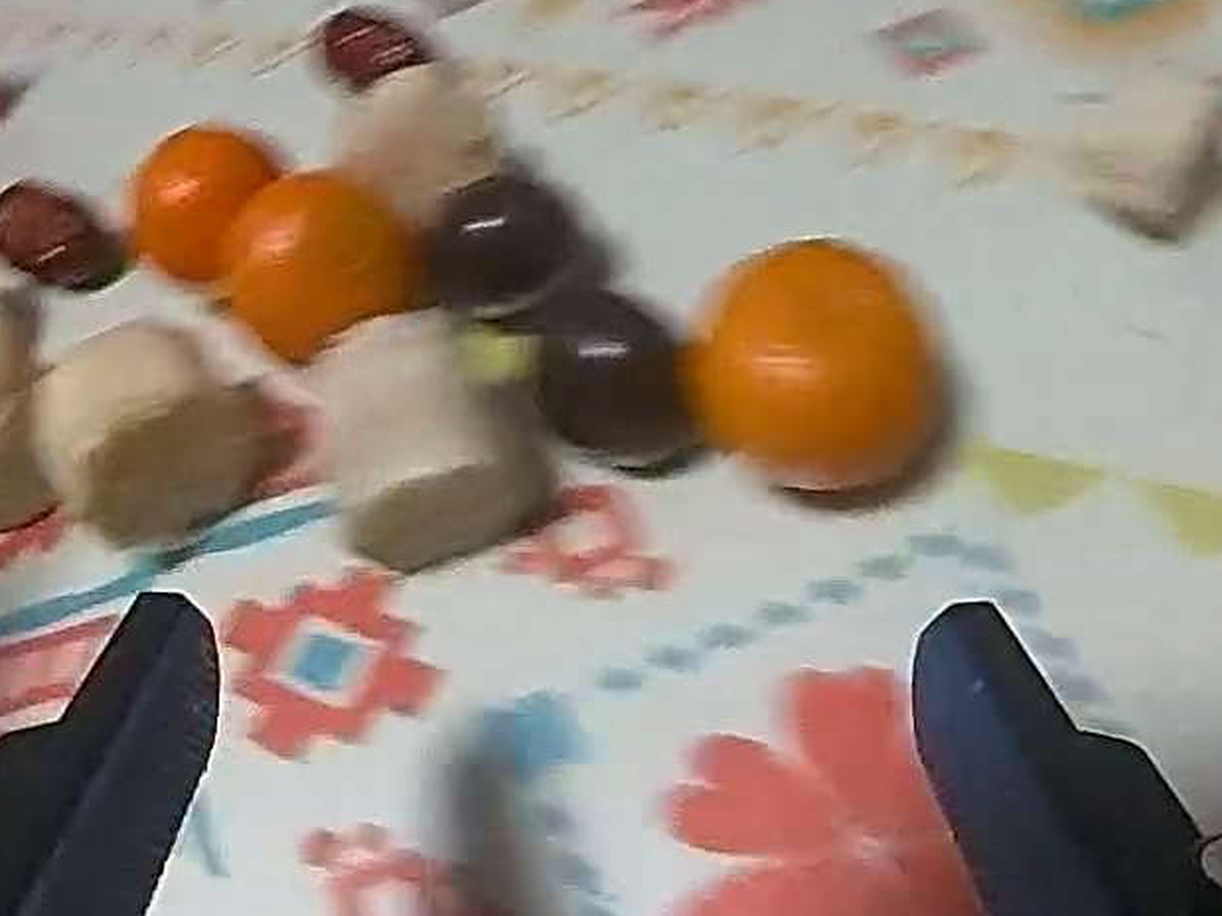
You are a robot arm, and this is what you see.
Q: If only the left half of the picture were blacked out, would the orange near (814, 362) be mostly blacked out too?
A: no
Q: Pushing the orange near (814, 362) leftward: does that bring it nearer the image centre?
A: yes
